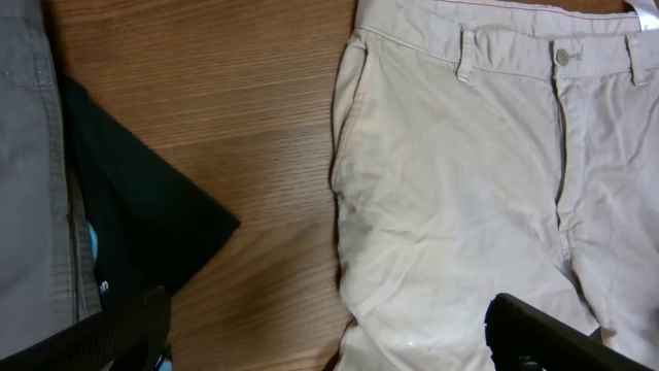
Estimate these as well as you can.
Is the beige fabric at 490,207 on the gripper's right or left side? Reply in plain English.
Relative to the gripper, the beige fabric at 490,207 is on the right.
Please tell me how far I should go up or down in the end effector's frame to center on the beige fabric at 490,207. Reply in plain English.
The gripper's vertical error to the beige fabric at 490,207, expressed in its own frame, is 3.8in down.
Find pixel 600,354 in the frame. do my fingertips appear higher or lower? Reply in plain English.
In the frame, the fingertips appear higher than pixel 600,354.
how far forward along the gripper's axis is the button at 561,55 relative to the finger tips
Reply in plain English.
Projected onto the approach axis, the distance from the fingertips to the button at 561,55 comes to 12.1in.
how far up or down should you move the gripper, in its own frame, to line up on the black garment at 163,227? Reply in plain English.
The up/down move of the end effector in its own frame that lines it up with the black garment at 163,227 is 3.6in down.
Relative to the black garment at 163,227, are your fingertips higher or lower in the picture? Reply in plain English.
In the picture, the fingertips appear lower than the black garment at 163,227.
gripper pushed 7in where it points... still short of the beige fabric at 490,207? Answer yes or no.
yes
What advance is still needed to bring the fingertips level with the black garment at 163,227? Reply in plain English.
Along the gripper's pointing direction, the black garment at 163,227 lies ahead of the fingertips by 7.1in.
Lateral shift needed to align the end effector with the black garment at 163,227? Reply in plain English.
To be in line with the black garment at 163,227, the fingertips should slide 5.9in left.
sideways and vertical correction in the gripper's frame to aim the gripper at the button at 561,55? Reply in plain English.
To line the gripper up with the button at 561,55 in its own frame, it should move 9.6in right and 1.7in up.
